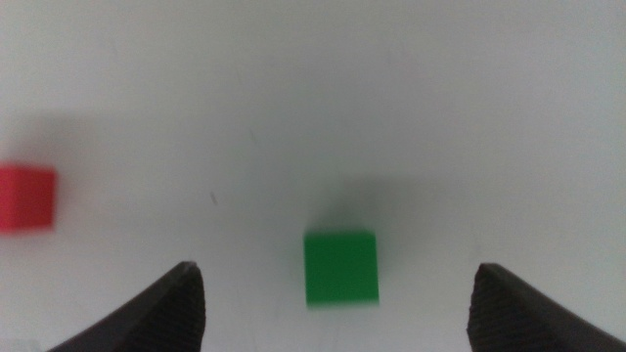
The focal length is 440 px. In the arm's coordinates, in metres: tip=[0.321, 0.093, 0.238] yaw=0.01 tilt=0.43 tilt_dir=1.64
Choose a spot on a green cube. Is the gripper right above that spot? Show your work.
Green cube: at (340, 266)
Where the gripper would land: (330, 242)
Gap right in the image ~ 0.007 m
Gap up in the image ~ -0.016 m
Image right, in the arm's axes = (cos(yaw), sin(yaw)) = (cos(0.01), sin(0.01)) = (1.000, 0.010)
Image up, in the arm's axes = (-sin(yaw), cos(yaw)) = (-0.010, 1.000)
Move = gap right * image right + gap up * image up = 0.007 * (1.000, 0.010) + (-0.016) * (-0.010, 1.000) = (0.007, -0.016) m
Goal = tip + move = (0.321, 0.093) + (0.007, -0.016) = (0.328, 0.077) m
Length of the move = sqrt(0.007**2 + (-0.016)**2) = 0.017 m
Lined up (within 0.02 m)? 0.017 < 0.02, so yes
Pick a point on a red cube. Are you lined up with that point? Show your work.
Red cube: at (27, 198)
Where the gripper would land: (330, 242)
Gap right in the image ~ -0.210 m
Gap up in the image ~ 0.027 m
Image right, in the arm's axes = (cos(yaw), sin(yaw)) = (cos(0.01), sin(0.01)) = (1.000, 0.010)
Image up, in the arm's axes = (-sin(yaw), cos(yaw)) = (-0.010, 1.000)
Move = gap right * image right + gap up * image up = -0.210 * (1.000, 0.010) + 0.027 * (-0.010, 1.000) = (-0.210, 0.025) m
Goal = tip + move = (0.321, 0.093) + (-0.210, 0.025) = (0.111, 0.118) m
Length of the move = sqrt((-0.210)**2 + 0.025**2) = 0.211 m
Lined up (within 0.02 m)? 0.211 >= 0.02, so no
